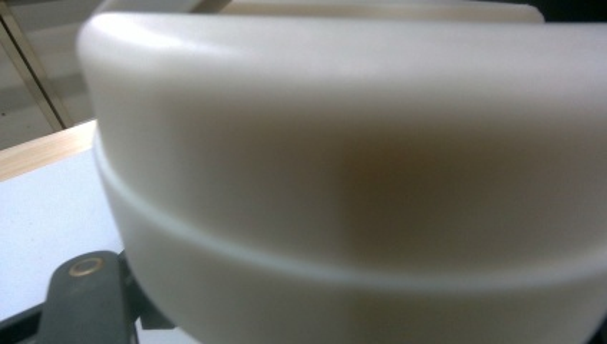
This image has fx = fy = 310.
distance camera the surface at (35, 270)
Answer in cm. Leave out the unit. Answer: 15.0
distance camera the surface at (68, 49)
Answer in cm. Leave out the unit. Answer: 109.1
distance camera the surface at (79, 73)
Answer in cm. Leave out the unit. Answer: 114.5
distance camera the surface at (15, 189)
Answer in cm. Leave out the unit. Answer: 19.9
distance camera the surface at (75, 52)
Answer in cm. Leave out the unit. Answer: 111.0
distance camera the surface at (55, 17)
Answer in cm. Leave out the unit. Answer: 103.5
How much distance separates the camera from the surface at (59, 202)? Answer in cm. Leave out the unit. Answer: 18.8
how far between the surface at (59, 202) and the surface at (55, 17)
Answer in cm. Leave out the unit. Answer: 121.3
